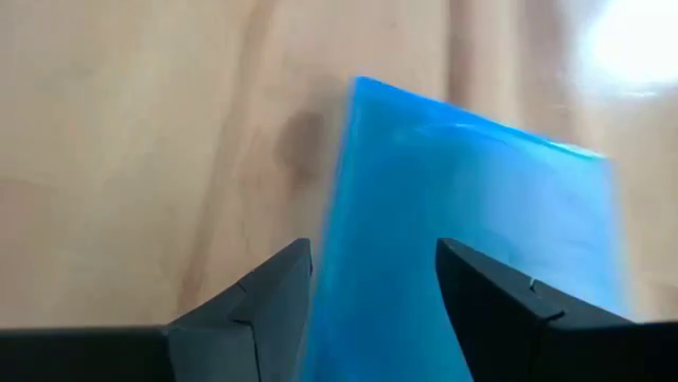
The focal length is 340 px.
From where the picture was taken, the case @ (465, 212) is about 152 mm away.
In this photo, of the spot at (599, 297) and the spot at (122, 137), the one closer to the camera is the spot at (122, 137).
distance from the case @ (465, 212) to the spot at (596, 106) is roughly 118 mm
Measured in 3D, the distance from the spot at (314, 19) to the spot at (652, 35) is 234 mm.
